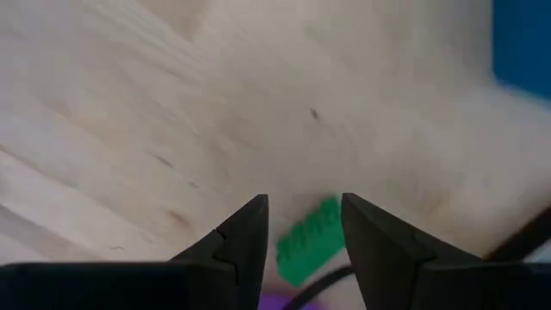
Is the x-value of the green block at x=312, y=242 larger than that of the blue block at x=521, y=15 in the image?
No.
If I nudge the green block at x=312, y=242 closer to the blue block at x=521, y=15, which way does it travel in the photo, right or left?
Right.
